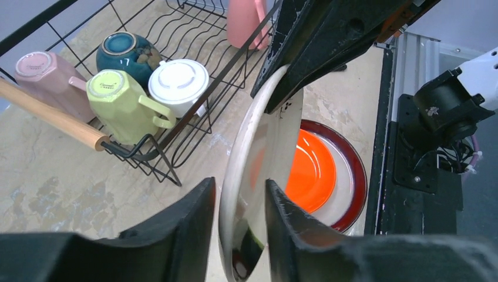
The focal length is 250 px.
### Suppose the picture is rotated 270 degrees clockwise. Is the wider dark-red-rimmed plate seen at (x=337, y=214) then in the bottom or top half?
top

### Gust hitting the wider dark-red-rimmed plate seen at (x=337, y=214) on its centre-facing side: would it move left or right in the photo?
right

